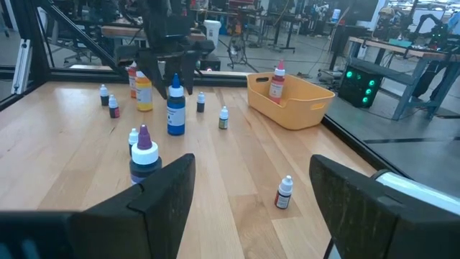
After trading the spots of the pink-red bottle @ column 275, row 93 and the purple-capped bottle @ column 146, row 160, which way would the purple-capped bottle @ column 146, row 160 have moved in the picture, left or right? Right.
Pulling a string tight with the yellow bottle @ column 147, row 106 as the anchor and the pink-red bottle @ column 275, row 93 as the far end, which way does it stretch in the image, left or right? Right.
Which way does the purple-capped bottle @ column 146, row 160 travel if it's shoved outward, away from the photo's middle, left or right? Left.
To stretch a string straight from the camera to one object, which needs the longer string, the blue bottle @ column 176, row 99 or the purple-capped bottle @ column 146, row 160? The blue bottle.
